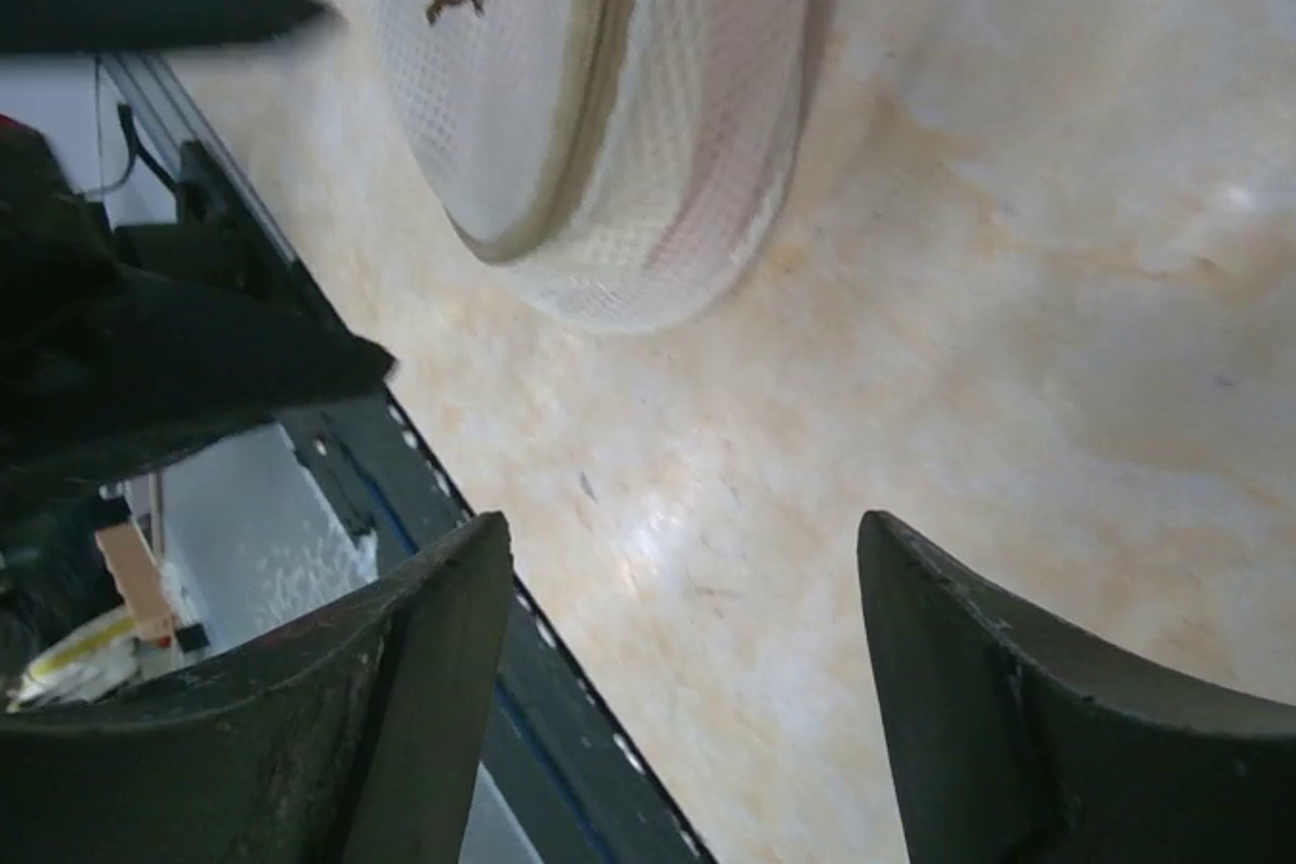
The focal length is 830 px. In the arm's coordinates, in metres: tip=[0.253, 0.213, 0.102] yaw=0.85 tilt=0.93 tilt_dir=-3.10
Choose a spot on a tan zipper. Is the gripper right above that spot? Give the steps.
Tan zipper: at (585, 119)
Where the gripper would land: (928, 428)
Error right in the image ≈ -0.040 m
Error up in the image ≈ 0.073 m
Image right, in the arm's axes = (cos(yaw), sin(yaw)) = (cos(0.85), sin(0.85)) = (0.660, 0.751)
Image up, in the arm's axes = (-sin(yaw), cos(yaw)) = (-0.751, 0.660)
Move = error right × image right + error up × image up = -0.040 × (0.660, 0.751) + 0.073 × (-0.751, 0.660) = (-0.081, 0.018) m
Target = tip + move = (0.253, 0.213) + (-0.081, 0.018) = (0.172, 0.231) m
Length of the move = √((-0.081)² + 0.018²) = 0.083 m
Lined up (within 0.02 m)? 0.083 ≥ 0.02, so no
